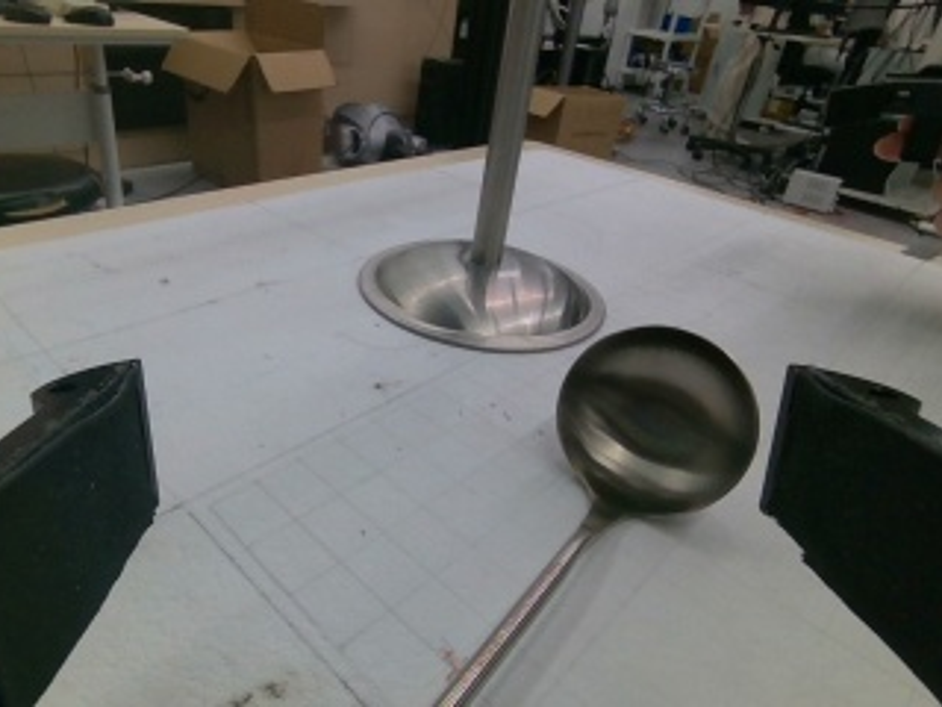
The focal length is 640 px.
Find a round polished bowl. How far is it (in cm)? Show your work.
Pixel: (516, 307)
Edges: (359, 281), (602, 312)
Size in pixels = sqrt((602 - 359)^2 + (312 - 281)^2) = 245 px
True size ≈ 14.4 cm
Depth = focal length * true size / size in pixels = 640 * 14.4 / 245 = 37.6 cm
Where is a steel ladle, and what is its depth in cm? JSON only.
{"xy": [657, 416], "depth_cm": 23.3}
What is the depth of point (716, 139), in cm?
384.8
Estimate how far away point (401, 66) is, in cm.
319.1
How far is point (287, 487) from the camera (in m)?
0.232
